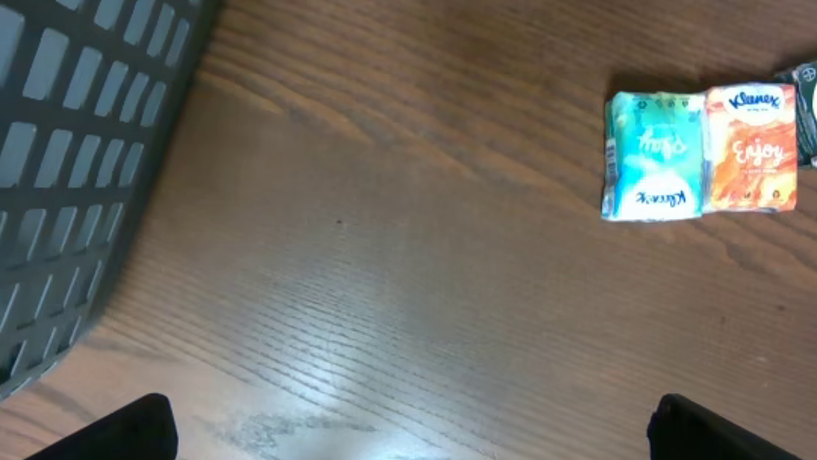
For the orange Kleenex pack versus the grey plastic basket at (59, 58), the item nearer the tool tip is the grey plastic basket.
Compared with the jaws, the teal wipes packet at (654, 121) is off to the right.
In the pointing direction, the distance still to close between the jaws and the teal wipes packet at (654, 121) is 22 centimetres.
